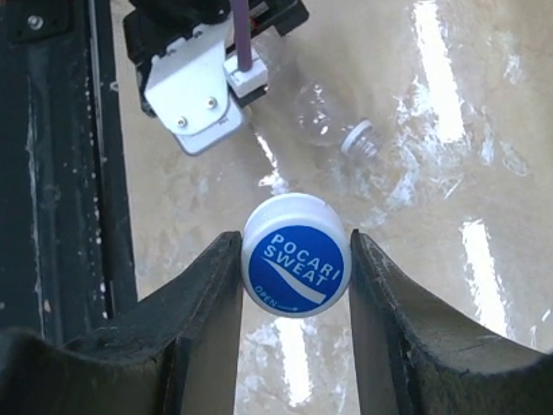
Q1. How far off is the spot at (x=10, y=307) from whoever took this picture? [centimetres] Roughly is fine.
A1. Approx. 50 cm

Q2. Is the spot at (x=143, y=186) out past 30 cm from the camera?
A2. Yes

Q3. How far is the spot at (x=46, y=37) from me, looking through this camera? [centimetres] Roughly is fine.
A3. Approx. 52 cm

